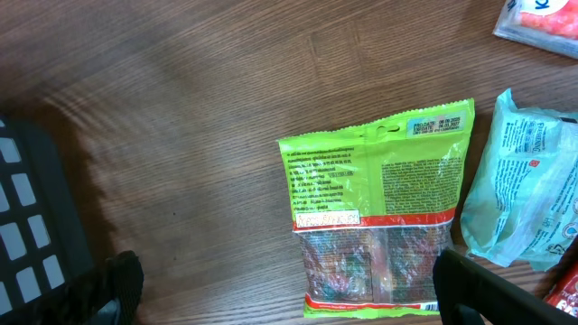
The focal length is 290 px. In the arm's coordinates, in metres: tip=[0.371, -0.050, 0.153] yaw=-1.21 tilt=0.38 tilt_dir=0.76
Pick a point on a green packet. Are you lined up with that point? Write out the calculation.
Green packet: pixel (374, 172)
Where the gripper would land: (315, 189)
Error right in the image ≈ 0.044 m
Error up in the image ≈ 0.014 m
Image right, in the arm's axes = (cos(yaw), sin(yaw)) = (cos(-1.21), sin(-1.21)) = (0.353, -0.936)
Image up, in the arm's axes = (-sin(yaw), cos(yaw)) = (0.936, 0.353)
Move = error right * image right + error up * image up = 0.044 * (0.353, -0.936) + 0.014 * (0.936, 0.353) = (0.029, -0.036) m
Goal = tip + move = (0.371, -0.050) + (0.029, -0.036) = (0.400, -0.086) m
Length of the move = sqrt(0.029^2 + (-0.036)^2) = 0.046 m
Lined up (within 0.02 m)? 0.046 >= 0.02, so no
